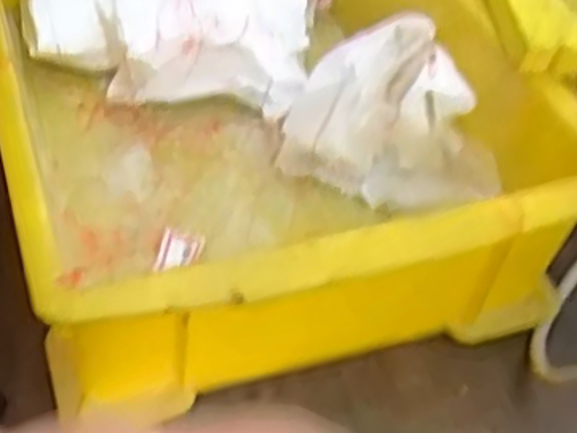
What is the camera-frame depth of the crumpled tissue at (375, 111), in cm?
34.0
